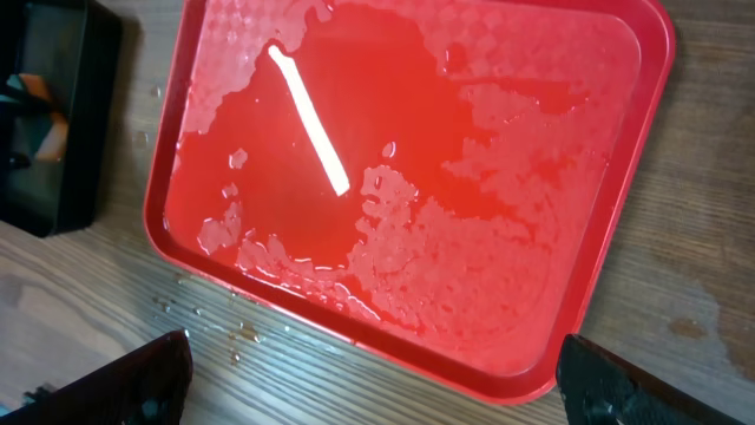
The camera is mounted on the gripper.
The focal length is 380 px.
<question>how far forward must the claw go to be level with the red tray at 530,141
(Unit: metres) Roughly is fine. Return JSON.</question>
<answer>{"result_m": 0.20}</answer>
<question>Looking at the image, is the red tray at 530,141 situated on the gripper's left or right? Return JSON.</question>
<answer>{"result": "right"}</answer>
